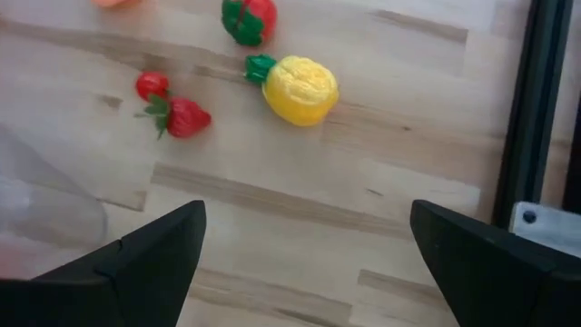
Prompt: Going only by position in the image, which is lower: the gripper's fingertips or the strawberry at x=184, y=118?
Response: The gripper's fingertips.

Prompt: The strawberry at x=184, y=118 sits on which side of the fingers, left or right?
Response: Left.

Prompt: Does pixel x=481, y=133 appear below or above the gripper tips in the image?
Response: Above.

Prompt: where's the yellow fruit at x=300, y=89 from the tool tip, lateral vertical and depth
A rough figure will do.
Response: Left: 0 centimetres / up: 3 centimetres / forward: 12 centimetres.

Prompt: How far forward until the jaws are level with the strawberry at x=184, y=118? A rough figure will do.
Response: 12 centimetres.

